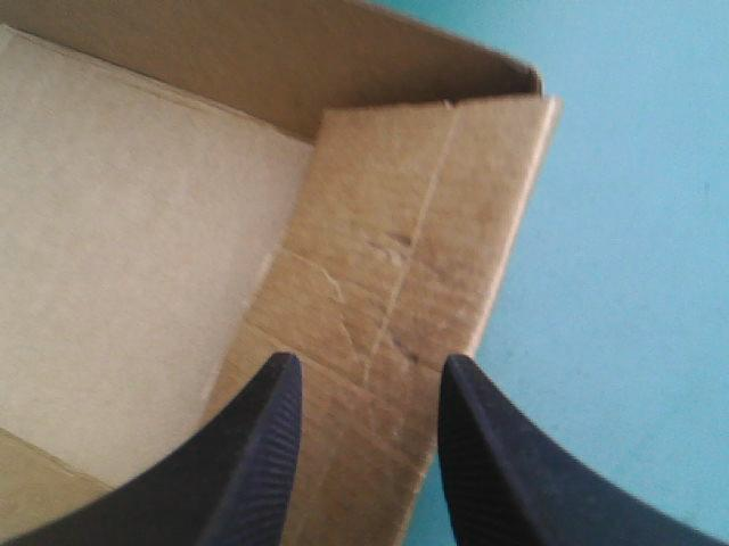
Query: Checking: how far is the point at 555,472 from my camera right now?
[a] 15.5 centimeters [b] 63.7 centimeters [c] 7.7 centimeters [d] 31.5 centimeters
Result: c
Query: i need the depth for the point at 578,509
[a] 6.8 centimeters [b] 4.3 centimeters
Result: a
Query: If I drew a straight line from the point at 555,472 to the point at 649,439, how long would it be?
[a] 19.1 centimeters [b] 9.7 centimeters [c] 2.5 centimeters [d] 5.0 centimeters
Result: a
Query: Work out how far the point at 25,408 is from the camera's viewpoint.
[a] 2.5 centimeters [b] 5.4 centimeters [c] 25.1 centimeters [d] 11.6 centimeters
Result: c
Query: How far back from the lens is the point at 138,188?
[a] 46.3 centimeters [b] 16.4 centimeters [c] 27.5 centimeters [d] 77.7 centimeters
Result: c
